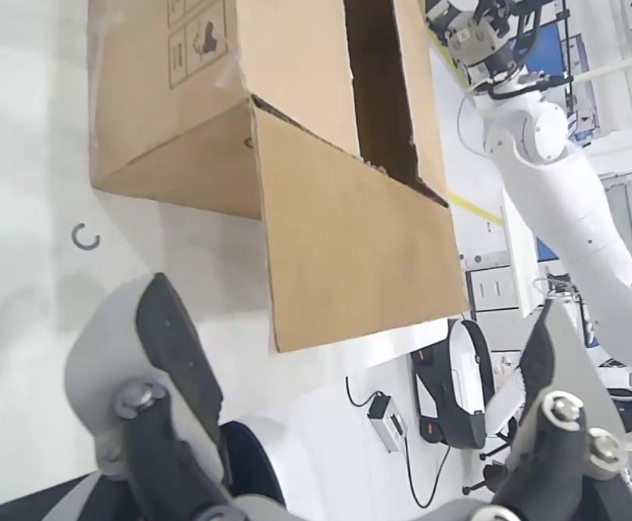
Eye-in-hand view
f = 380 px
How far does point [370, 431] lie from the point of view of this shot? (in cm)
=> 160.4 centimetres
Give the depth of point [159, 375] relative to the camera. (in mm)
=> 80 millimetres
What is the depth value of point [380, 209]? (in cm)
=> 28.5 centimetres
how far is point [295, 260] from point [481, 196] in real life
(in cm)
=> 435.8 centimetres
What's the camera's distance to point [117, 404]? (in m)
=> 0.075 metres
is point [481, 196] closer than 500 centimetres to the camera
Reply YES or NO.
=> YES
